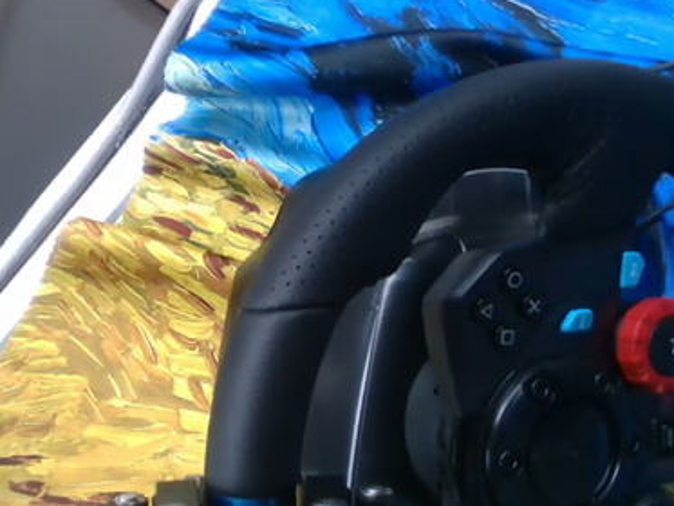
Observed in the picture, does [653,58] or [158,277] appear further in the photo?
[158,277]

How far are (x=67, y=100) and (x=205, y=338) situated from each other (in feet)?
1.528

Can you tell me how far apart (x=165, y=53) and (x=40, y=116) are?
352 millimetres

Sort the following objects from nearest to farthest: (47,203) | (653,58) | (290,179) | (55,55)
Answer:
(653,58)
(290,179)
(47,203)
(55,55)

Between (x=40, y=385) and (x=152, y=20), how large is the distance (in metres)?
0.557

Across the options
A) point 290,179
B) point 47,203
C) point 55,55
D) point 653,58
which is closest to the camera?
point 653,58

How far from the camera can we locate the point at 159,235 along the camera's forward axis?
1.836ft

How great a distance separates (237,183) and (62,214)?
0.493 ft

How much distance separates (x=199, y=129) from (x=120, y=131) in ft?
0.223

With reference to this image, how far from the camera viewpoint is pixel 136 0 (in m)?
0.969

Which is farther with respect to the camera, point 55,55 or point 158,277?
point 55,55

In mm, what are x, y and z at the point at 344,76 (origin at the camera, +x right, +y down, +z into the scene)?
(4, -111, 520)

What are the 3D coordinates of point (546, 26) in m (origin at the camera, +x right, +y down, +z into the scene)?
(0.121, -0.132, 0.493)

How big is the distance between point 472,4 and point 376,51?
6.5 cm

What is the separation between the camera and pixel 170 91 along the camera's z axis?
1.854ft

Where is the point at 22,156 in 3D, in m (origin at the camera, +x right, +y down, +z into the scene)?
(-0.337, -0.104, 0.854)

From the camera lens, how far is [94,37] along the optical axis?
919 millimetres

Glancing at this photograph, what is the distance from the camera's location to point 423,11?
0.529 m

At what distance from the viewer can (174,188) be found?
567 mm

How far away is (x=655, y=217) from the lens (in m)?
0.447

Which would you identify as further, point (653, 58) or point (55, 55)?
point (55, 55)

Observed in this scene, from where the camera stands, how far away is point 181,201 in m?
0.563

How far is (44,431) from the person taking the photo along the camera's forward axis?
58.5 centimetres
